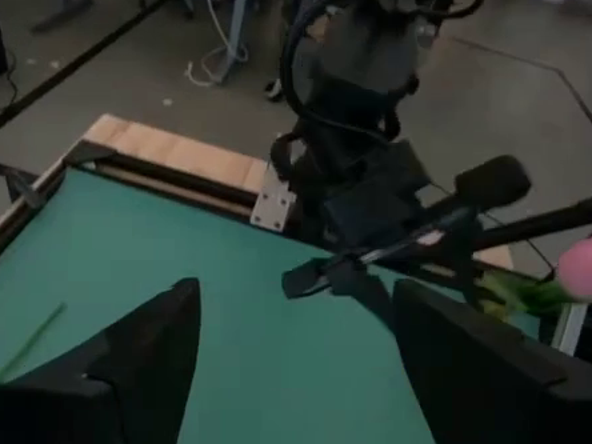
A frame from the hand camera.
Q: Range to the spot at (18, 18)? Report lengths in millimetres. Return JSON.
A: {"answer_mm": 2691}
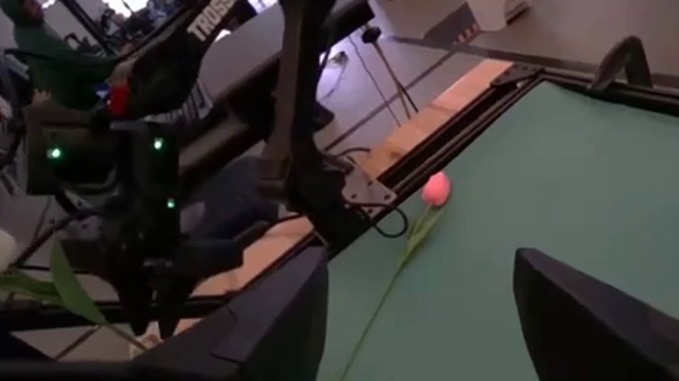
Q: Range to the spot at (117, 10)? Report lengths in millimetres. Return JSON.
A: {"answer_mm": 3946}
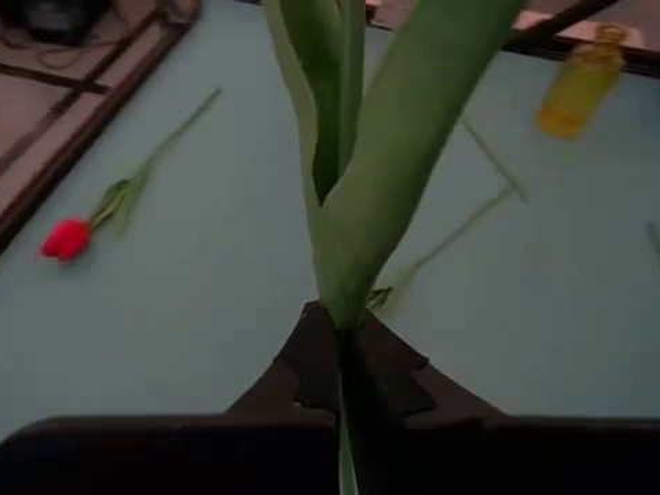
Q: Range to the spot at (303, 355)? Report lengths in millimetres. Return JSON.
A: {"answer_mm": 77}
